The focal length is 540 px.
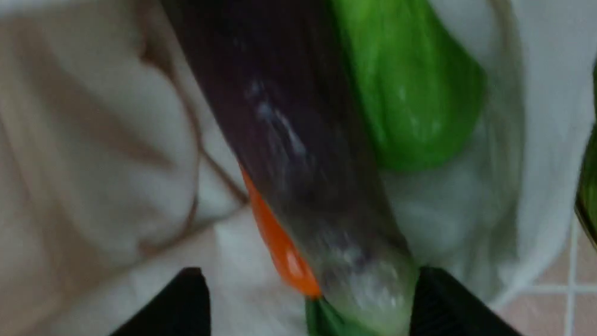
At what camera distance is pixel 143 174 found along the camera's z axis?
0.626 feet

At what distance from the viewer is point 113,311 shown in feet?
0.644

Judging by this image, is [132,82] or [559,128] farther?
[132,82]

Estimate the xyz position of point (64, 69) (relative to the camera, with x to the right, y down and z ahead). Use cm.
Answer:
(-8.0, -3.4, 18.6)

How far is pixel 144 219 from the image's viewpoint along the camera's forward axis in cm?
19.3

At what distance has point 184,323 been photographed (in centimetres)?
9.4

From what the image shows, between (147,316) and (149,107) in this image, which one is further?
(149,107)

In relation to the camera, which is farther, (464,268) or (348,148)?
(464,268)

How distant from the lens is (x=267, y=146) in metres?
0.141

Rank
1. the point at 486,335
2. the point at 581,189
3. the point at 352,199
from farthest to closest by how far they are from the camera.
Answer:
the point at 581,189 → the point at 352,199 → the point at 486,335

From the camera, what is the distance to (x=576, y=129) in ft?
0.484

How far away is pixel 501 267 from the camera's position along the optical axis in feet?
0.586

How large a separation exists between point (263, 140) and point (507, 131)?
7.4 centimetres

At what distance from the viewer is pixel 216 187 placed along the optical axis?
0.196 metres

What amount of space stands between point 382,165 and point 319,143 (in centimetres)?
3.4

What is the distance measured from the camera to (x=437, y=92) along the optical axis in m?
0.153

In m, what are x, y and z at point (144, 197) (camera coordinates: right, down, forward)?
(-0.054, 0.011, 0.192)

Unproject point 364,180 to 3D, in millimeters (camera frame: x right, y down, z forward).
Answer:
(18, 3, 144)

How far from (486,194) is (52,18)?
15.5 centimetres

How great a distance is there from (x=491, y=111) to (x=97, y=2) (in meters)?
0.133

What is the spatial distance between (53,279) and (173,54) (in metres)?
0.093

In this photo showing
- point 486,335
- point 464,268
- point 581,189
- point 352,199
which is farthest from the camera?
point 581,189

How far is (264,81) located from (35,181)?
0.104 meters
